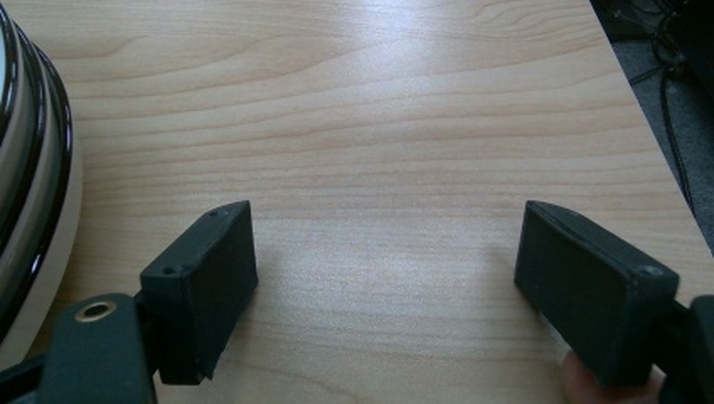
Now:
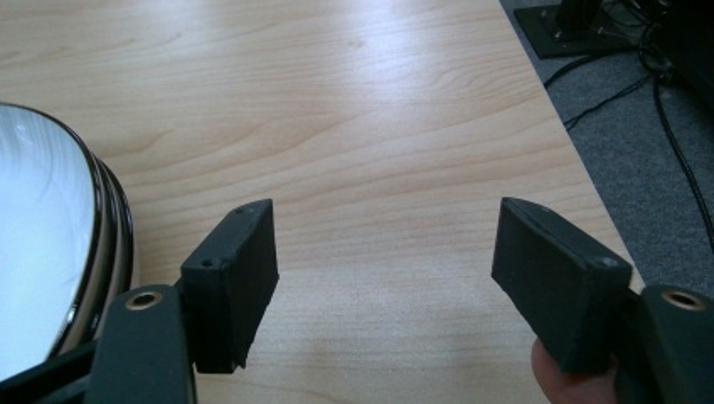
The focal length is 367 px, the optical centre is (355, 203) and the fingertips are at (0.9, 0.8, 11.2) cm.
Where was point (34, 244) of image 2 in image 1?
out of view
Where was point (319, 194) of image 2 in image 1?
[326, 131]
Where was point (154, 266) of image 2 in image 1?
[107, 199]
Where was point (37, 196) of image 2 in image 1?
out of view
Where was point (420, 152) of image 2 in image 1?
[453, 94]
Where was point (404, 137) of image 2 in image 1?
[435, 74]
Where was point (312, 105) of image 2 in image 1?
[324, 25]
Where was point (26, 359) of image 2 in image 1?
out of view
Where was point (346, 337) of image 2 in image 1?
[349, 310]
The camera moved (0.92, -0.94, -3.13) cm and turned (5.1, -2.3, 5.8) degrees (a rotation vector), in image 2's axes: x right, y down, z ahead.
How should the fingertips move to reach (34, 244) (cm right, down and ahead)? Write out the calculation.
Match in image 1: out of view, so can't triangulate
Depth: about 13.7 cm
Right of the camera = (x - centre x) * depth / focal length = (34 - 355) * 13.7 / 367 = -12.0 cm
Down from the camera = (y - centre y) * depth / focal length = (244 - 203) * 13.7 / 367 = 1.5 cm
From the fingertips = (right, down, depth) - fingertips = (-12.0, 1.5, 13.7) - (0.9, 0.8, 11.2) = (-12.9, 0.7, 2.5) cm
Between the fingers? no
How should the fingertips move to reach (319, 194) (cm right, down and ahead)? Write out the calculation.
Match in image 1: (326, 131)
Lens distortion: small
With the camera's turn undone = (326, 131) rotated by (-5.1, 2.3, -5.8) degrees = (336, 167)
Parallax in y = 167 - 194 = -27 px
Pixels from centre = 167 - 203 = -36 px
Depth = (focal length * move down - pixels from centre * move ahead) / parallax = (367 * (-0.94) - (-36) * (-3.13)) / (-27) = (-344.98 - 112.68) / (-27) = -457.66 / (-27) = 17.0 cm
Right of the camera = (x - centre x) * depth / focal length = (319 - 355) * 17.0 / 367 = -1.7 cm
Down from the camera = (y - centre y) * depth / focal length = (194 - 203) * 17.0 / 367 = -0.4 cm
From the fingertips = (right, down, depth) - fingertips = (-1.7, -0.4, 17.0) - (0.9, 0.8, 11.2) = (-2.6, -1.2, 5.8) cm
Between the fingers? no
